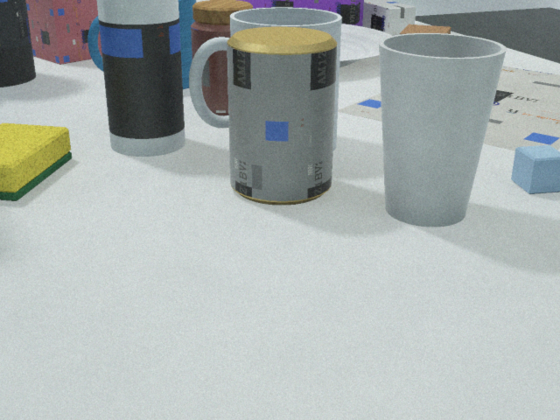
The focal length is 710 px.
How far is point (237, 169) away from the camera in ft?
1.625

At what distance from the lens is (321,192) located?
19.67 inches

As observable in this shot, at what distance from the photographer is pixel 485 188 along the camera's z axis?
1.720 feet

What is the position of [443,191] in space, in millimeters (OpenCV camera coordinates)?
(103, -12, 450)

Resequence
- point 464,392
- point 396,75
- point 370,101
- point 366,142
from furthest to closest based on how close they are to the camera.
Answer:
point 370,101 > point 366,142 > point 396,75 > point 464,392

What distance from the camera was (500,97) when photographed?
2.469ft

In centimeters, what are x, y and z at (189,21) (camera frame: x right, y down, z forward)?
(-9.5, -19.8, 75.2)

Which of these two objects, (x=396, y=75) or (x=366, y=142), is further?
(x=366, y=142)

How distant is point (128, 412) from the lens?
0.299 m

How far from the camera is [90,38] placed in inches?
28.51

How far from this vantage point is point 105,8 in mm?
539

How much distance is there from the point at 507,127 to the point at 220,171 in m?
0.282

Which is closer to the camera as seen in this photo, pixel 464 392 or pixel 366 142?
pixel 464 392

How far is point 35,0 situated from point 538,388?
761 mm

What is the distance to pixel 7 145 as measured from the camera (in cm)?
52.2

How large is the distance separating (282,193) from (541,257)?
171 millimetres

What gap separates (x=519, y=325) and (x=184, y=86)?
505 millimetres
